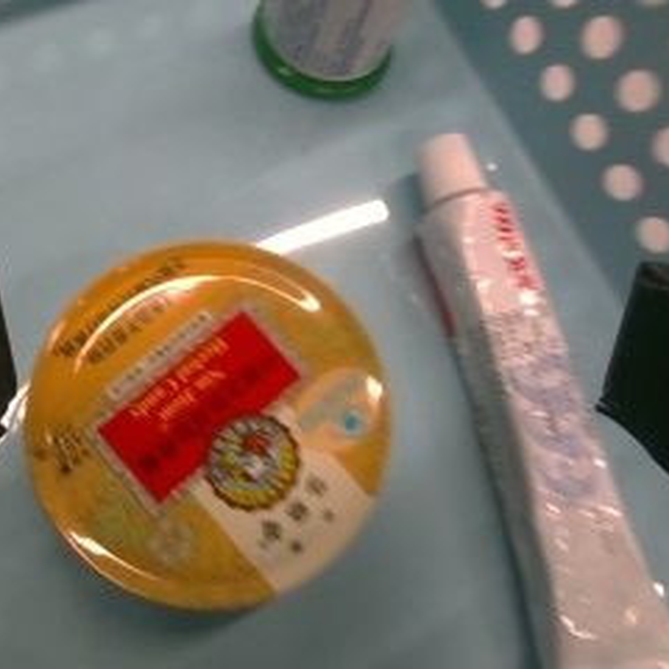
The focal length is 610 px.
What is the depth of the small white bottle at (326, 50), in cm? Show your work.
Physical size ≈ 3.4 cm
Edge pixels: (257, 50), (391, 50)
Apparent size = 391 − 257 = 134 px
Distance from the camera = focal length × physical size ÷ apparent size = 610 × 3.4 ÷ 134 = 15.5 cm
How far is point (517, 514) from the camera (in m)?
0.13
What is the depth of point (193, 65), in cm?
16.0
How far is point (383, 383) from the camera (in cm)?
12.0
